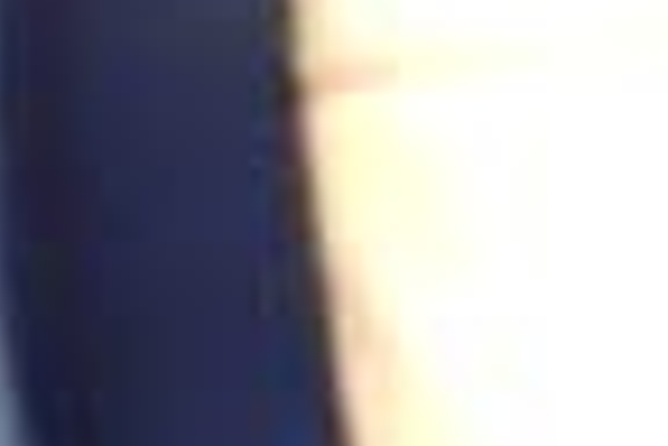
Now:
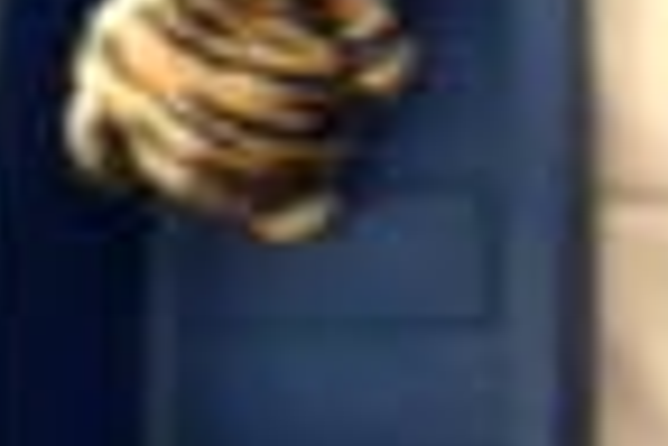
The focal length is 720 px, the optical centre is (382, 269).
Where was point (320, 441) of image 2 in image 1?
hidden
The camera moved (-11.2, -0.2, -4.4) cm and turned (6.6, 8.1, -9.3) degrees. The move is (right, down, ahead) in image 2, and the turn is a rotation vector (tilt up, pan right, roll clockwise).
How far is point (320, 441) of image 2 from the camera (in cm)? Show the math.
In image 1: hidden, so can't triangulate
Depth by eye ≈ 27.2 cm
